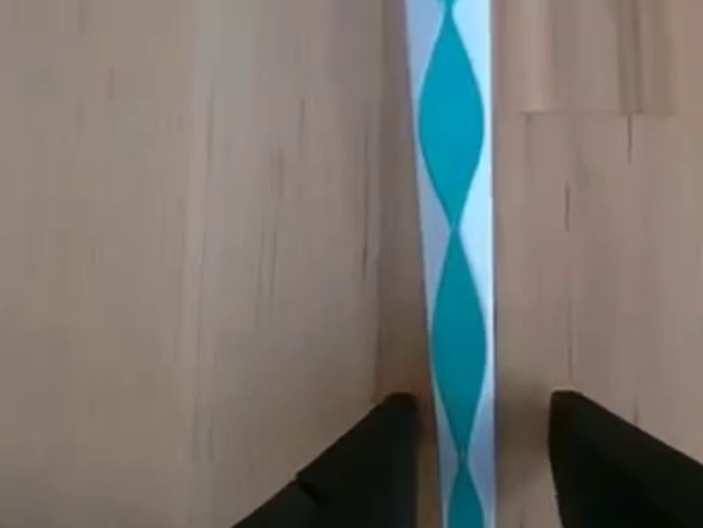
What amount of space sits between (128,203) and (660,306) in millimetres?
87

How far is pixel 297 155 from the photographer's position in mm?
111

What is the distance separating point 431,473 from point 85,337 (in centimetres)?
6.0

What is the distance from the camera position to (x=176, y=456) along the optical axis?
0.108m

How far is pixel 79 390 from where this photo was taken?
0.112m

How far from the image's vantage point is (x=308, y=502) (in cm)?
6.7

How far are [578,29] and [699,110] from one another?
0.92 inches

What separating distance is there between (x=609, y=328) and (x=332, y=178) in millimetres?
50

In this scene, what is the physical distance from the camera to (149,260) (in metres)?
0.113

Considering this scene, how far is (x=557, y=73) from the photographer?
0.347 feet

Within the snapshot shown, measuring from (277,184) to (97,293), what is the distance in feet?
0.112

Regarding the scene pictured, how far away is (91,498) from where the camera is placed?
0.110 metres

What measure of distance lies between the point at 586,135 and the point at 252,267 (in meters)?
0.057

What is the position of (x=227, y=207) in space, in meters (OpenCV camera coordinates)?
(-0.020, -0.009, 0.112)

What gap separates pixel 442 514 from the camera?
0.314 ft

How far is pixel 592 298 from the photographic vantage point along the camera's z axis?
0.101m

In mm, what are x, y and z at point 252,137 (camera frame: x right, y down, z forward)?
(-16, -20, 113)

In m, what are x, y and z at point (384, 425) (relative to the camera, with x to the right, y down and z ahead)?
(0.004, 0.021, 0.087)
